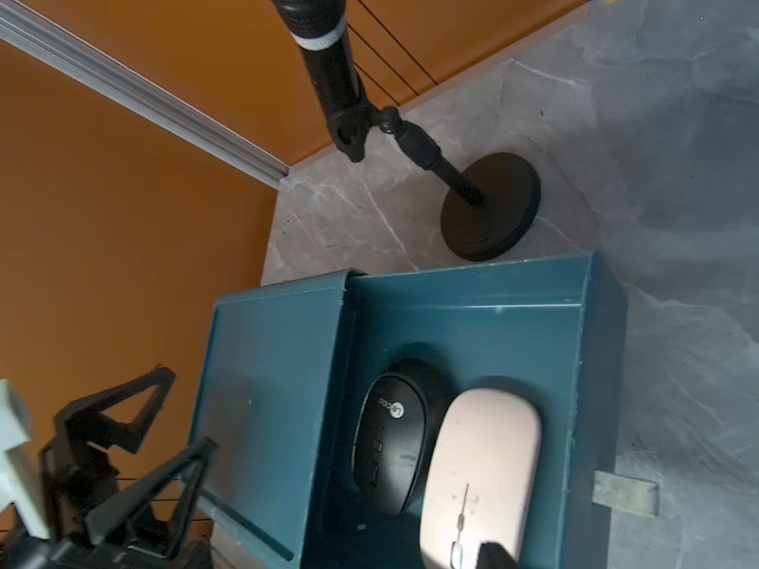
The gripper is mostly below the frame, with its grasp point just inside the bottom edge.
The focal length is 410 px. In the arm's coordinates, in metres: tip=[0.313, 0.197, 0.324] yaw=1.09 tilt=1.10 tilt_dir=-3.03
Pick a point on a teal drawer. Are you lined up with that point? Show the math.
Teal drawer: at (593, 421)
Going straight down, the gripper lands at: (666, 525)
Error right in the picture ≈ 0.021 m, after correcting for the viewing angle (in raw pixels, the point is left of the landing spot)
Error up in the picture ≈ 0.044 m
Picture right, in the arm's axes = (cos(yaw), sin(yaw)) = (cos(1.09), sin(1.09)) = (0.462, 0.887)
Picture up, in the arm's axes = (-sin(yaw), cos(yaw)) = (-0.887, 0.462)
Move = error right * picture right + error up * picture up = 0.021 * (0.462, 0.887) + 0.044 * (-0.887, 0.462) = (-0.029, 0.039) m
Goal = tip + move = (0.313, 0.197) + (-0.029, 0.039) = (0.284, 0.236) m
Length of the move = sqrt((-0.029)^2 + 0.039^2) = 0.049 m
Lined up (within 0.02 m)? 0.049 >= 0.02, so no
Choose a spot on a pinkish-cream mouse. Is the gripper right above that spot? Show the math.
Pinkish-cream mouse: at (481, 469)
Going straight down, the gripper lands at: (666, 525)
Error right in the picture ≈ -0.042 m
Error up in the picture ≈ 0.030 m
Picture right, in the arm's axes = (cos(yaw), sin(yaw)) = (cos(1.09), sin(1.09)) = (0.462, 0.887)
Picture up, in the arm's axes = (-sin(yaw), cos(yaw)) = (-0.887, 0.462)
Move = error right * picture right + error up * picture up = -0.042 * (0.462, 0.887) + 0.030 * (-0.887, 0.462) = (-0.046, -0.023) m
Goal = tip + move = (0.313, 0.197) + (-0.046, -0.023) = (0.267, 0.174) m
Length of the move = sqrt((-0.046)^2 + (-0.023)^2) = 0.051 m
Lined up (within 0.02 m)? 0.051 >= 0.02, so no
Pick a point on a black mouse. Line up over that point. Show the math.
Black mouse: at (395, 434)
Going straight down, the gripper lands at: (666, 525)
Error right in the picture ≈ -0.096 m
Error up in the picture ≈ 0.052 m
Picture right, in the arm's axes = (cos(yaw), sin(yaw)) = (cos(1.09), sin(1.09)) = (0.462, 0.887)
Picture up, in the arm's axes = (-sin(yaw), cos(yaw)) = (-0.887, 0.462)
Move = error right * picture right + error up * picture up = -0.096 * (0.462, 0.887) + 0.052 * (-0.887, 0.462) = (-0.090, -0.061) m
Goal = tip + move = (0.313, 0.197) + (-0.090, -0.061) = (0.223, 0.136) m
Length of the move = sqrt((-0.090)^2 + (-0.061)^2) = 0.109 m
Lined up before moving (within 0.02 m)? 0.109 >= 0.02, so no
